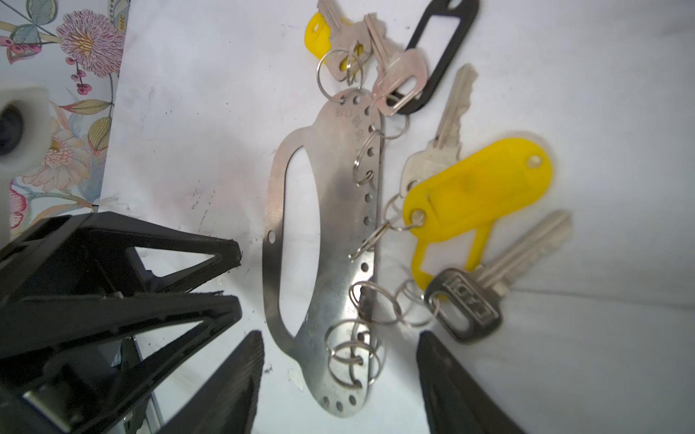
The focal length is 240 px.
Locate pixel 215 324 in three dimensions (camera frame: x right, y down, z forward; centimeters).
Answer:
(-6.2, 5.6, 12.2)

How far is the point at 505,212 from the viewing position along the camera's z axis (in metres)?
0.082

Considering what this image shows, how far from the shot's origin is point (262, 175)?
0.165 m

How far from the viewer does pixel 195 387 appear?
8.15 inches

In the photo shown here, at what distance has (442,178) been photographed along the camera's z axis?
0.093 metres

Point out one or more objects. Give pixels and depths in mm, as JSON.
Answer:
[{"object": "keys", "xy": [464, 302], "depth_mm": 89}]

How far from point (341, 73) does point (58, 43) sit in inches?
21.44

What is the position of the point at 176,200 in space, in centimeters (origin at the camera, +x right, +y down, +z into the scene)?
(-16.3, -0.4, 24.5)

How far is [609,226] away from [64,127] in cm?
68.0

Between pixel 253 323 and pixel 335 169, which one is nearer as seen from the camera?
pixel 335 169

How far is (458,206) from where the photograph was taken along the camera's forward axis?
9.0 centimetres

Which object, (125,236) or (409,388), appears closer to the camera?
(409,388)

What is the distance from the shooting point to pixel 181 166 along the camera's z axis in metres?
0.243

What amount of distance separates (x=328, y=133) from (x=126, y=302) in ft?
0.381

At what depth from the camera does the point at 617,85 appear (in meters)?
0.070

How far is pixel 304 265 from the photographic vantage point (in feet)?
0.457

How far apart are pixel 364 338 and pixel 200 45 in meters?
0.271

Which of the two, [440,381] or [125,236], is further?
[125,236]
